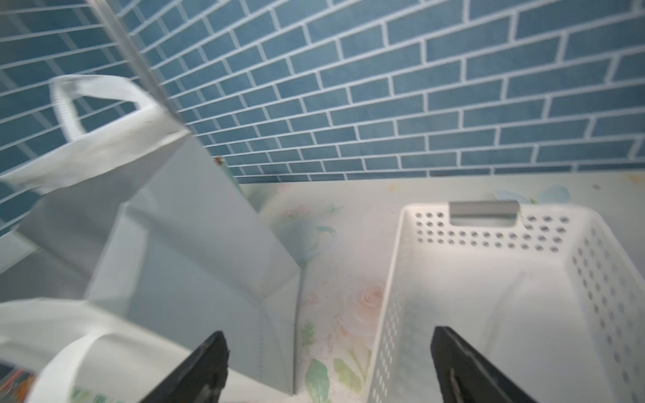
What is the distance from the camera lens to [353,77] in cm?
48.6

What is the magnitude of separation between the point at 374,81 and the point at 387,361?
0.47 metres

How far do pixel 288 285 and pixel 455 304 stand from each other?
24.0 centimetres

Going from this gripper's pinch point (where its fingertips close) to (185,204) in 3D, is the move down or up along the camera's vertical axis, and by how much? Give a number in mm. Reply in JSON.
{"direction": "up", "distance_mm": 54}

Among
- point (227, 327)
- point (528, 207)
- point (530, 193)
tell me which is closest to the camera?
point (227, 327)

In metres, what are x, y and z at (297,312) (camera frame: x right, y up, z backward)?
(-0.046, -0.159, -0.373)

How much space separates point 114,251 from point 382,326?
23.1cm

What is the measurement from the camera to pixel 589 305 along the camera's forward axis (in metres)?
0.26

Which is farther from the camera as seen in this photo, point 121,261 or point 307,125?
point 307,125

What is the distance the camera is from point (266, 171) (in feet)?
2.60

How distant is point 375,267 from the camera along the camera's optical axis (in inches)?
15.35

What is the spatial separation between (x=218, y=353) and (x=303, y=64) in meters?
0.56

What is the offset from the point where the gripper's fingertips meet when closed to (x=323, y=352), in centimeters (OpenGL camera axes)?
(-0.3, -13.5, -21.9)

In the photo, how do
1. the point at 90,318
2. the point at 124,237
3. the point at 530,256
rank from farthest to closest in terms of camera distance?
the point at 530,256 → the point at 124,237 → the point at 90,318

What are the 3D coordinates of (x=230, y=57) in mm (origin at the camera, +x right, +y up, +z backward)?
(-240, 356, -572)

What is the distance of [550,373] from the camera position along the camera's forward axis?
23.1cm

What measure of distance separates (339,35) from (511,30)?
0.28 meters

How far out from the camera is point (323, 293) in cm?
38.4

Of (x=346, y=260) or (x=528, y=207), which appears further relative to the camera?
(x=346, y=260)

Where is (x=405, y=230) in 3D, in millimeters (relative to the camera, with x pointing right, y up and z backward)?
(126, -31, -355)

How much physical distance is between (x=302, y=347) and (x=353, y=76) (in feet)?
1.60

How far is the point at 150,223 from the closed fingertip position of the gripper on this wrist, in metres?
0.17

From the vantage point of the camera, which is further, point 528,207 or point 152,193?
point 528,207

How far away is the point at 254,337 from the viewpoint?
252 millimetres

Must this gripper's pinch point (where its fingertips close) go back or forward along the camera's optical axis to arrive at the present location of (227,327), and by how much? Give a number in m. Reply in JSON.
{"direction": "forward", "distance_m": 0.125}

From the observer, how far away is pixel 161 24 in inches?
23.11

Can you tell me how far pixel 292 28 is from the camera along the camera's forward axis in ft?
1.56
